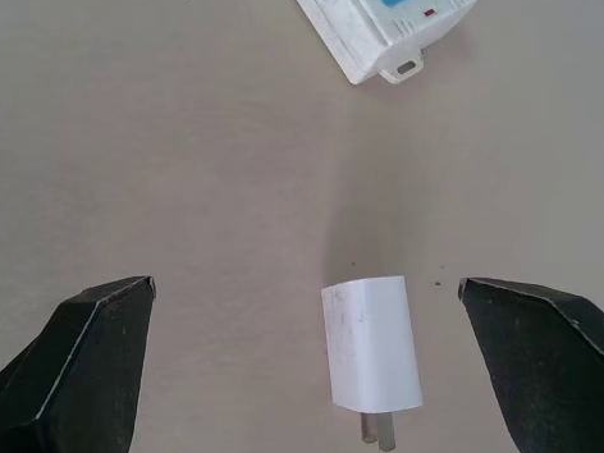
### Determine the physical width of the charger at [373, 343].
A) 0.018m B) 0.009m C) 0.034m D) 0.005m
C

